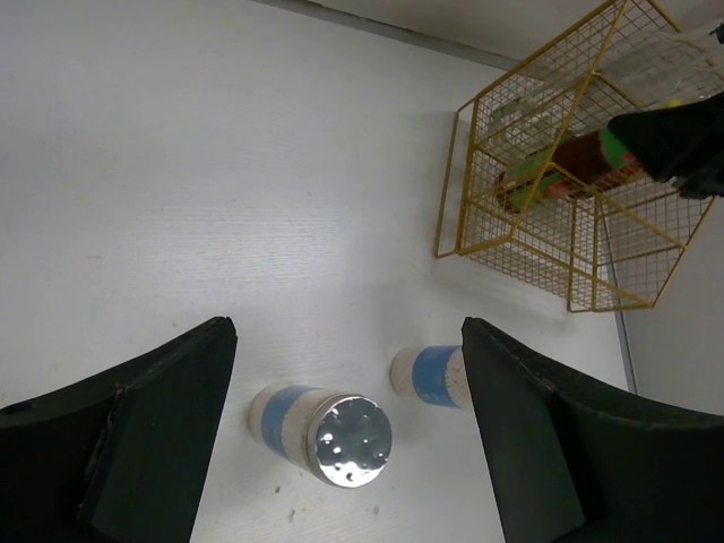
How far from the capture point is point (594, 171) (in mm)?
436

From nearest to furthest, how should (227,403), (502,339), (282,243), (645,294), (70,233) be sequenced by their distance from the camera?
(502,339), (70,233), (227,403), (282,243), (645,294)

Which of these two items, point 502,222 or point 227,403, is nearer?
point 227,403

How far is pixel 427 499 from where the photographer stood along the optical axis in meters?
0.47

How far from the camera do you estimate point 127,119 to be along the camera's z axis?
377 millimetres

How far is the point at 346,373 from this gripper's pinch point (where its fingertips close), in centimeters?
30.7

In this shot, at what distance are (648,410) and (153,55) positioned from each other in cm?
46.1

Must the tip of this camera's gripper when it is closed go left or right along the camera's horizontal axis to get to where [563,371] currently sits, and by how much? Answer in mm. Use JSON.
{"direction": "right", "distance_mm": 49}

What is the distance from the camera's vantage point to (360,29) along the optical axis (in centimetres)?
53.2

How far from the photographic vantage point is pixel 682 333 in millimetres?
678

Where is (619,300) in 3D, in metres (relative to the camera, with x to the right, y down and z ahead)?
(0.390, 0.035, 0.674)

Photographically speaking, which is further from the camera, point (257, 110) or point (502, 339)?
point (257, 110)

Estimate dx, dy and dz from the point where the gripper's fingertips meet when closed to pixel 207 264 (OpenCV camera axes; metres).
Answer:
(-0.135, -0.028, 0.244)

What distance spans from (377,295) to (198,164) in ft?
0.72

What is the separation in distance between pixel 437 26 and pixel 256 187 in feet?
1.15

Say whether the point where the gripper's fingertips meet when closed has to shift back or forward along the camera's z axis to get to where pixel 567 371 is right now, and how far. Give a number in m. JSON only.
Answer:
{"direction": "back", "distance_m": 0.054}

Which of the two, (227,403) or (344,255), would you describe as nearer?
(227,403)

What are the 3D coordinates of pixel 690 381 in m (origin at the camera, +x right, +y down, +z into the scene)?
(0.499, 0.159, 0.671)

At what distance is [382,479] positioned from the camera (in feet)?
1.47

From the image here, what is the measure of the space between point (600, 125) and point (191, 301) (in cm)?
44.5

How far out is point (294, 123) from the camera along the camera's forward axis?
0.46 m

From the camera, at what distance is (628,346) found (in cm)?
71.7

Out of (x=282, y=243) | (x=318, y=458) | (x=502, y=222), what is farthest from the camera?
(x=502, y=222)

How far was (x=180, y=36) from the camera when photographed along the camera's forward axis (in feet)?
1.35

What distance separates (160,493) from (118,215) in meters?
0.33

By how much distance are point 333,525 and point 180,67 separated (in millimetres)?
452

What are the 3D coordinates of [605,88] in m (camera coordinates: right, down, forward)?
(0.233, -0.183, 0.424)
